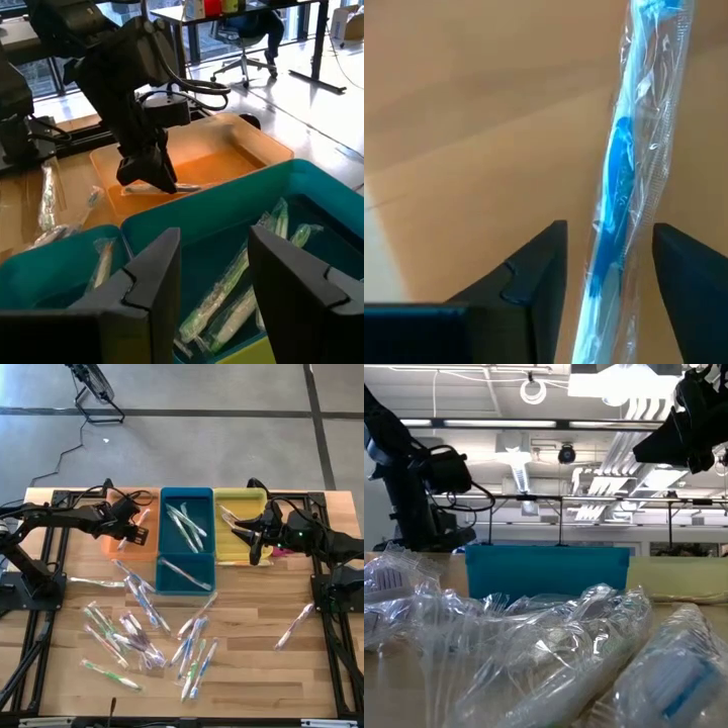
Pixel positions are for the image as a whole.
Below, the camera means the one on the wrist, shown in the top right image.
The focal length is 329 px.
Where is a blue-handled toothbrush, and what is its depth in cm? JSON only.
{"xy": [616, 182], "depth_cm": 11.7}
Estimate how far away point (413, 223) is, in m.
0.115
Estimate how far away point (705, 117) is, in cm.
12.5
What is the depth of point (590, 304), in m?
0.115
